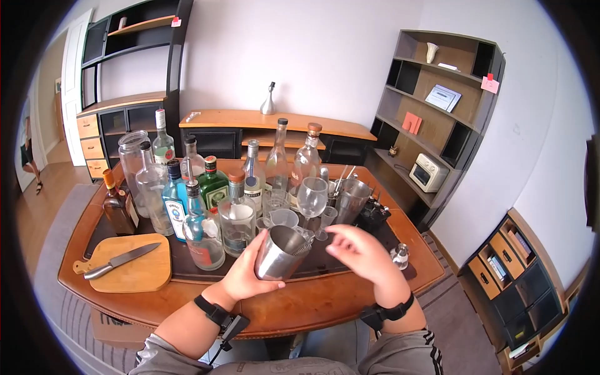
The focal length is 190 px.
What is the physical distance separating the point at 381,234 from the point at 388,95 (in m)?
1.81

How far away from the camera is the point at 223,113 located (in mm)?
1438

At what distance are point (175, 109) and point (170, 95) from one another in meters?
0.17

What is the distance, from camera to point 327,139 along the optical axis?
1.71 m

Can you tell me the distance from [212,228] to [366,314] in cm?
37.7

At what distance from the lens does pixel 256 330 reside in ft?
1.01

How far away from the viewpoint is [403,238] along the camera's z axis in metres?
0.63

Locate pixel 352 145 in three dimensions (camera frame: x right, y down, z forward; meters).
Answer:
(0.440, -0.368, 1.829)

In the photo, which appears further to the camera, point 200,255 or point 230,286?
point 200,255

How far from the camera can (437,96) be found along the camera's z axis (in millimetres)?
1432

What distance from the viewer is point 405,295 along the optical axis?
11.14 inches

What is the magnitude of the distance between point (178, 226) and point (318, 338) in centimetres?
52.1

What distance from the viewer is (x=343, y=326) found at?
1.542 ft

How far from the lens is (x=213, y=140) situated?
55.67 inches

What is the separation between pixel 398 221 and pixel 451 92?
150.1cm

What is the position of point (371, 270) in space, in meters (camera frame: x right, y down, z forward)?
(0.108, 0.147, 0.285)

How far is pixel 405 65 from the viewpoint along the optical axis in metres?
1.56

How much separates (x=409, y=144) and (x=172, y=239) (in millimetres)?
2257

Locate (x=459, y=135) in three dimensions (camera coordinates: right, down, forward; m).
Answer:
(1.436, -0.440, 1.354)
